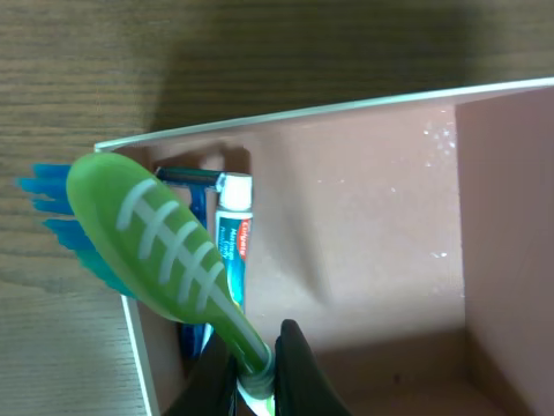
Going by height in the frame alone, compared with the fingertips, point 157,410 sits lower.
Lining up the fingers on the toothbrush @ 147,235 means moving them 1.6 centimetres to the left and 4.0 centimetres up.
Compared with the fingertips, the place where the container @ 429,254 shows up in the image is higher.
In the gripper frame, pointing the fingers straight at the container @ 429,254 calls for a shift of 11.9 centimetres to the right and 6.0 centimetres down.
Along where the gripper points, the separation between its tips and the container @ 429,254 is 13.3 centimetres.
